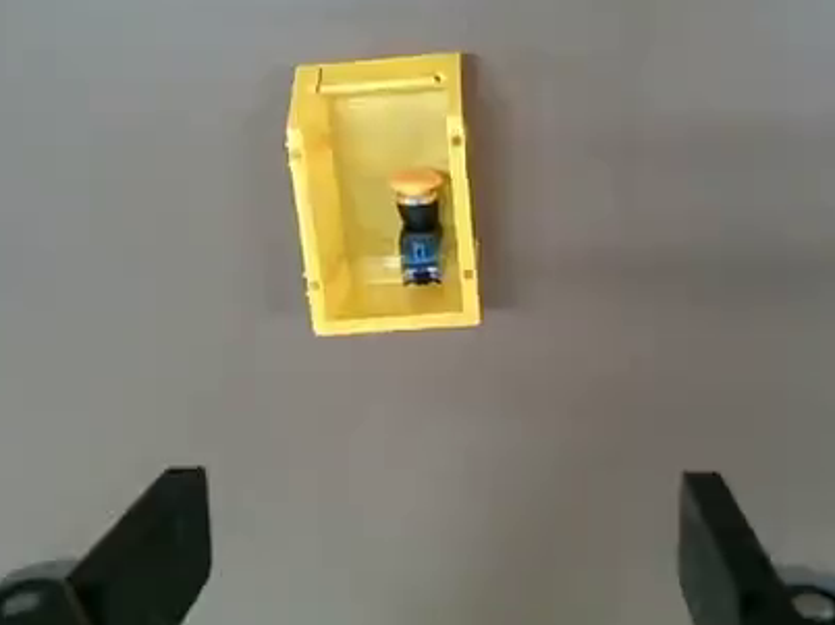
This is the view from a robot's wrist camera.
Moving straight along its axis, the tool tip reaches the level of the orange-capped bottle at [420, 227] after 42 cm.
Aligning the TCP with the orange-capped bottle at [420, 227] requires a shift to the left.
